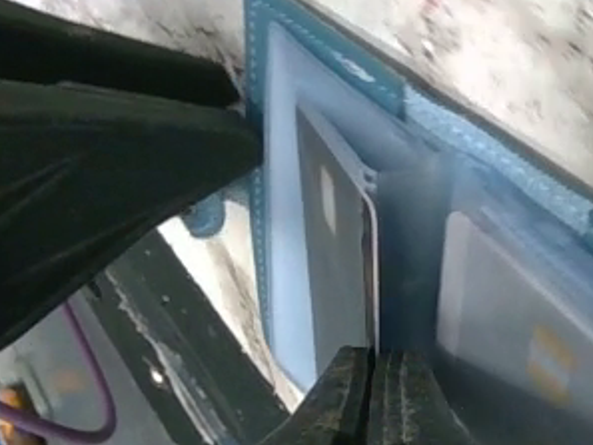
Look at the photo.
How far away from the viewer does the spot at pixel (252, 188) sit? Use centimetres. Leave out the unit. 21.3
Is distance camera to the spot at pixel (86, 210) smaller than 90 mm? No
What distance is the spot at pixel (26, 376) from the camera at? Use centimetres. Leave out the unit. 81.5
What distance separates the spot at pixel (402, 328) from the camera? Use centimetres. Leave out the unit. 15.2
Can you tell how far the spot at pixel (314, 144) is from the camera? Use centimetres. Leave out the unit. 17.0
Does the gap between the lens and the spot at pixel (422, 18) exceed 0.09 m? Yes
